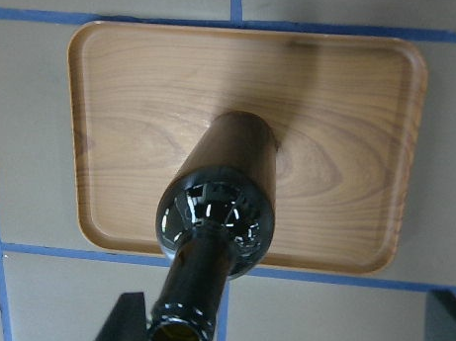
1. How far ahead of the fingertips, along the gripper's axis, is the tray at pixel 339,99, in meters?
0.254m
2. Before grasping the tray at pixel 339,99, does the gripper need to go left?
No
